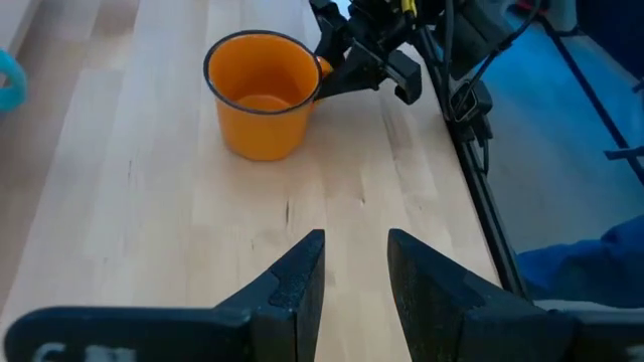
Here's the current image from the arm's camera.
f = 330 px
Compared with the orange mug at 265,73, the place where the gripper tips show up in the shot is lower.
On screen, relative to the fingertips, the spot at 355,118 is higher.
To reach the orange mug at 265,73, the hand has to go left.
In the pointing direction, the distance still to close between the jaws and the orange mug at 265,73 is 308 mm.
